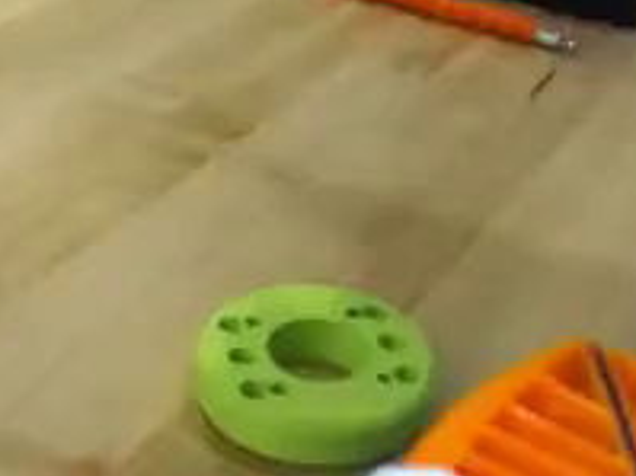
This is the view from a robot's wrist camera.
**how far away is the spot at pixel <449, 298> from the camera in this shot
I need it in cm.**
It's 50.1 cm away.

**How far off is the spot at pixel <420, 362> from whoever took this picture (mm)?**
Close to 427 mm.

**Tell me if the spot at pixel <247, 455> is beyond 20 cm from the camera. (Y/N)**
Y

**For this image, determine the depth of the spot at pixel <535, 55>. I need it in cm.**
Close to 73.6 cm.

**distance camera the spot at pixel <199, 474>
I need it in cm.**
It's 39.5 cm away.

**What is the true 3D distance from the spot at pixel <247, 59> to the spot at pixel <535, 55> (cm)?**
18.3 cm or so.

